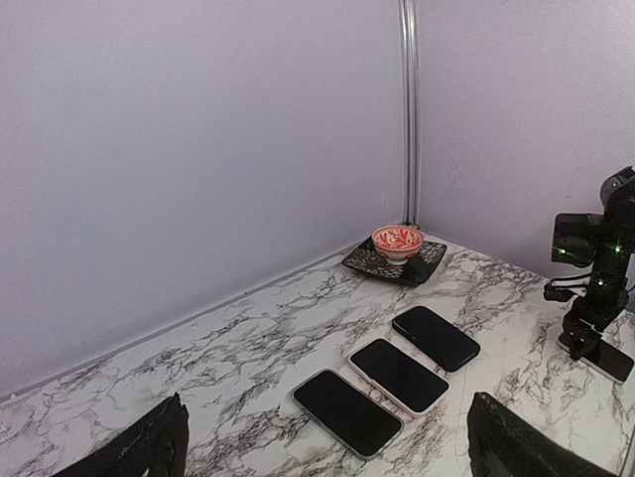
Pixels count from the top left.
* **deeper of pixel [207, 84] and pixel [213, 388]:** Pixel [207, 84]
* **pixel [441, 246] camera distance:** 29.7 inches
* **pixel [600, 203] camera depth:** 21.5 inches
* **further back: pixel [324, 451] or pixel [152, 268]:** Pixel [152, 268]
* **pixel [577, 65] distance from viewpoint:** 19.1 inches
